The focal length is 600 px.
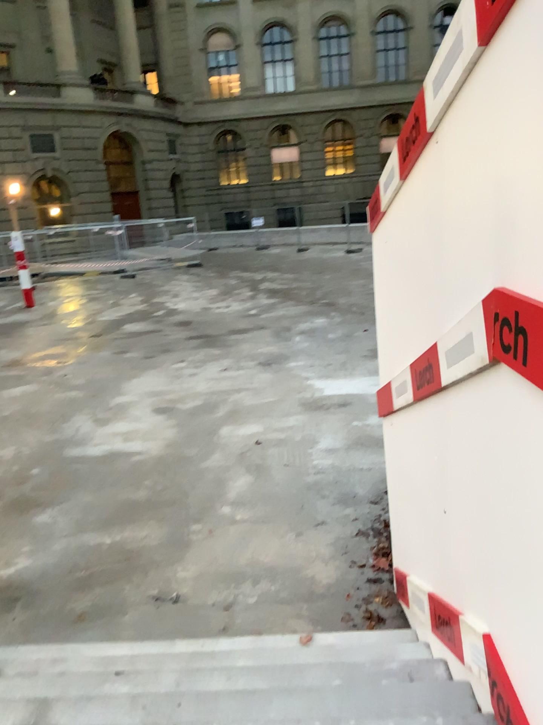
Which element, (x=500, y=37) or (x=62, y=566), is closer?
(x=500, y=37)

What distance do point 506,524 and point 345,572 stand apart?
237cm

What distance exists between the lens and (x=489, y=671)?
1480mm

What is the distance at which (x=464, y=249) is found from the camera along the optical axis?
5.01 ft

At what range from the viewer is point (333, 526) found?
4008mm

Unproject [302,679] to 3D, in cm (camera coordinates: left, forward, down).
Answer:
(-11, 208, 113)

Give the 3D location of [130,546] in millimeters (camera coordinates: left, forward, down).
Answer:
(927, 3969, 1269)

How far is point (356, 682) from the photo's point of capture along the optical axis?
204 cm

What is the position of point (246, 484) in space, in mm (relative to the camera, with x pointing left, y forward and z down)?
(188, 4648, 1004)

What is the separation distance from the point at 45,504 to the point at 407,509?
9.62 feet

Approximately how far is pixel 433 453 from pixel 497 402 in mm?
779

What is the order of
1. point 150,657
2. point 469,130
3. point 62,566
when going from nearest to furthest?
point 469,130 → point 150,657 → point 62,566

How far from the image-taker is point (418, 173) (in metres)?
2.00

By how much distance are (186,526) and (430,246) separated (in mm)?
2943

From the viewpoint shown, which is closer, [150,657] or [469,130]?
[469,130]

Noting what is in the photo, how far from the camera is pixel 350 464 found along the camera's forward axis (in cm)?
488

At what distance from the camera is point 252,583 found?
3.47 m

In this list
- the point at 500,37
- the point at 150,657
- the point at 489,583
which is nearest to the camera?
the point at 500,37

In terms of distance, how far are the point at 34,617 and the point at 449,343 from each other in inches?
113

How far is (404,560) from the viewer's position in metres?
2.84

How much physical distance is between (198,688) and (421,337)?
1.52 m

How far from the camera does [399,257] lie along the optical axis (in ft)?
7.91

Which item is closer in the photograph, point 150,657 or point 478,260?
point 478,260
